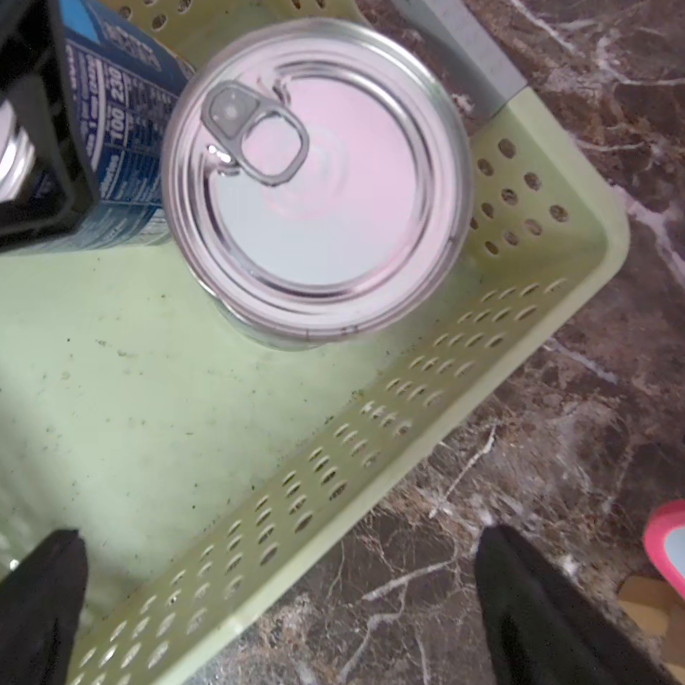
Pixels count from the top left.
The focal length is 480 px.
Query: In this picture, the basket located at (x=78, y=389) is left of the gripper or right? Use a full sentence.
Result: The lateral correction needed for the basket located at (x=78, y=389) is to the left.
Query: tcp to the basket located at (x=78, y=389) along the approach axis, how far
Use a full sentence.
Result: The along-axis distance from the fingertips to the basket located at (x=78, y=389) works out to 12 cm.
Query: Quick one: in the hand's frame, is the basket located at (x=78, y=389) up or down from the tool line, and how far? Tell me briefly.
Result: Move the gripper 6 cm down.
